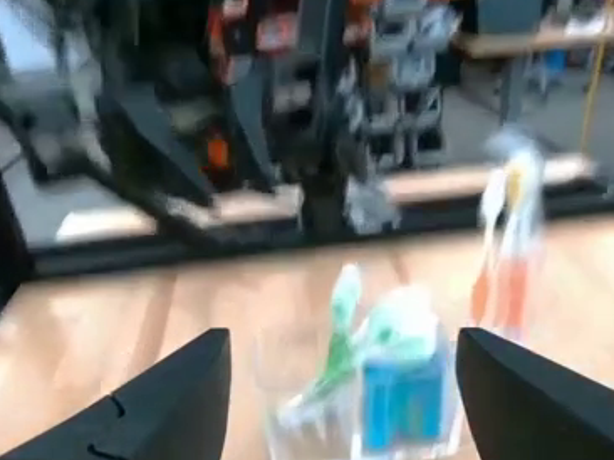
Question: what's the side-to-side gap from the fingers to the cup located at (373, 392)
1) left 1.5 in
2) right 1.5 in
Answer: 2)

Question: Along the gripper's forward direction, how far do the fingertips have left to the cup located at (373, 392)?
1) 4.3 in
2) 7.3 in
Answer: 2)

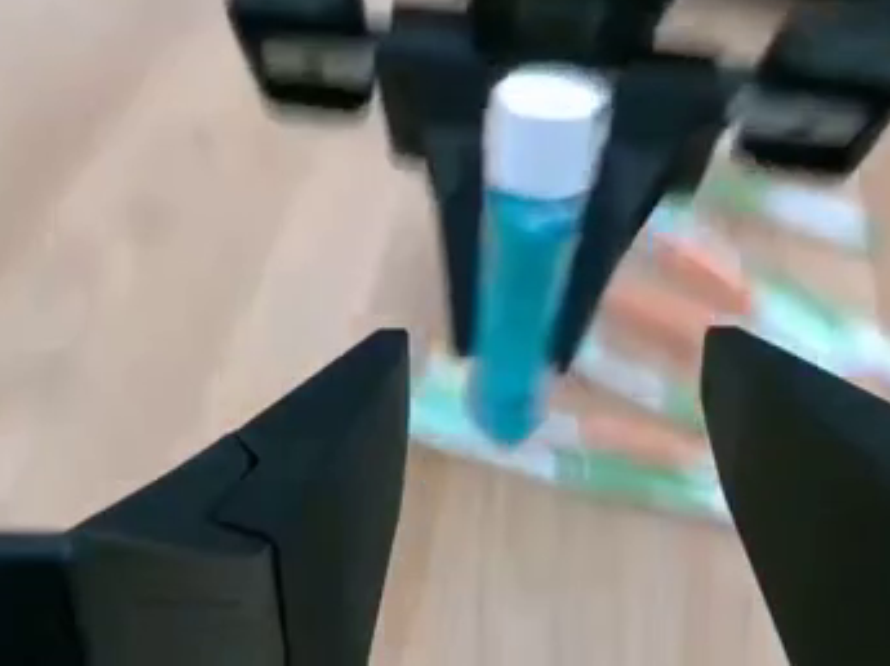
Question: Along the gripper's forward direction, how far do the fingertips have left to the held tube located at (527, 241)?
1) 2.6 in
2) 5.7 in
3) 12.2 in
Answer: 1)

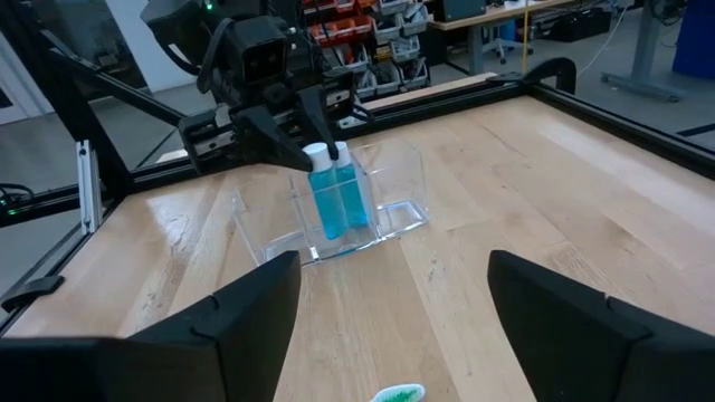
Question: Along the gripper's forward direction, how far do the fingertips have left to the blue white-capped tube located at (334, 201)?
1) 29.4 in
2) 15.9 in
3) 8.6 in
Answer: 3)

